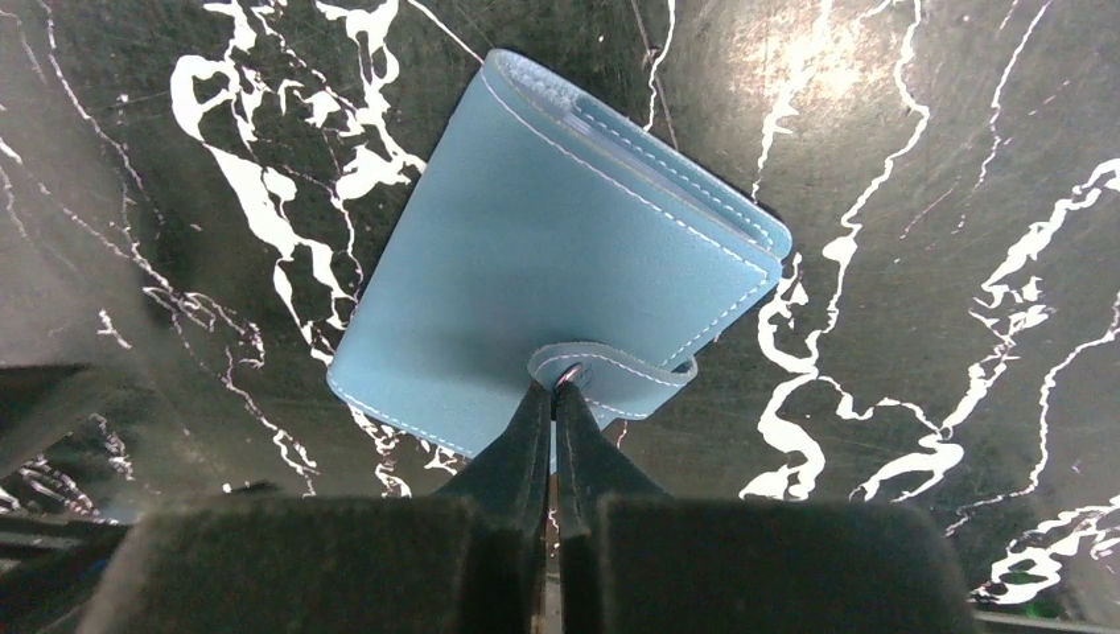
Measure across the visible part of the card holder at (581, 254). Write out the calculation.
Physical span ≈ 8.0 cm
Opposite edges: (404, 212), (695, 374)
Apparent span = √((695 − 404)² + (374 − 212)²) = 333 px
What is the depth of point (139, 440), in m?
0.222
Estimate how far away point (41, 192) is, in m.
0.148
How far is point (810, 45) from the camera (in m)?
0.106
